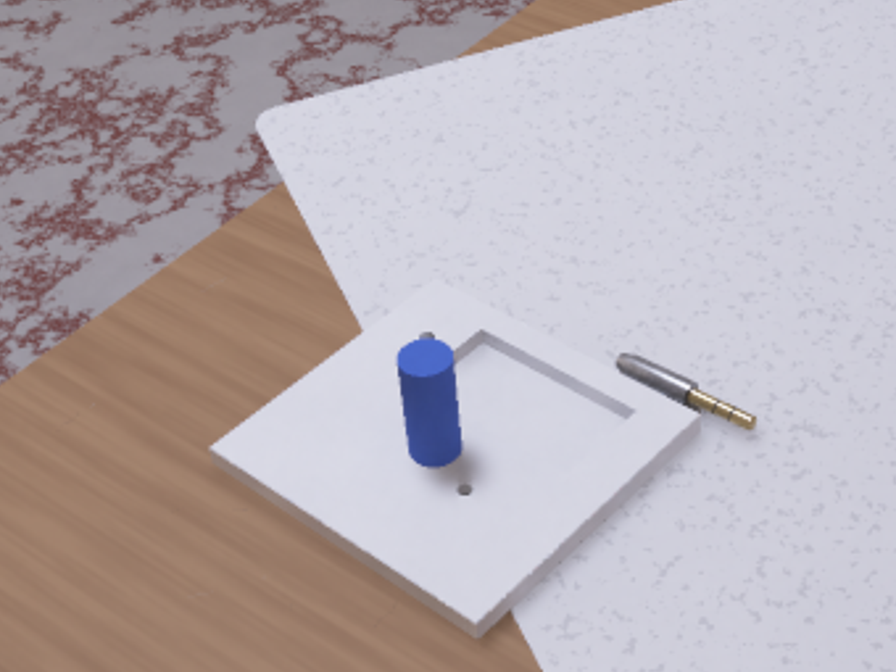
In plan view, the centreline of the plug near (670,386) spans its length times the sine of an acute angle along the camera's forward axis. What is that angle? 40°.
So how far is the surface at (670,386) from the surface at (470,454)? 9 cm.
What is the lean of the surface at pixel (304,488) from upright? 89°.
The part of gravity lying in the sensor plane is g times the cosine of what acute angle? 41°.
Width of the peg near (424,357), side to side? 2 cm.
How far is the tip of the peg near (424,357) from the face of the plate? 5 cm.
